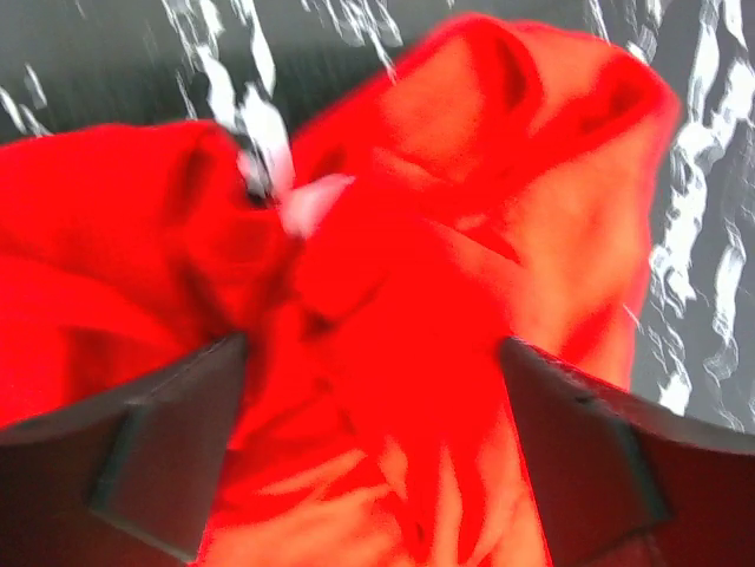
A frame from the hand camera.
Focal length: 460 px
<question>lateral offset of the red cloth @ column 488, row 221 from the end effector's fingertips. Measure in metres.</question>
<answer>0.036m right, more or less.</answer>
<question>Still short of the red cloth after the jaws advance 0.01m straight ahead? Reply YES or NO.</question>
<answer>YES</answer>
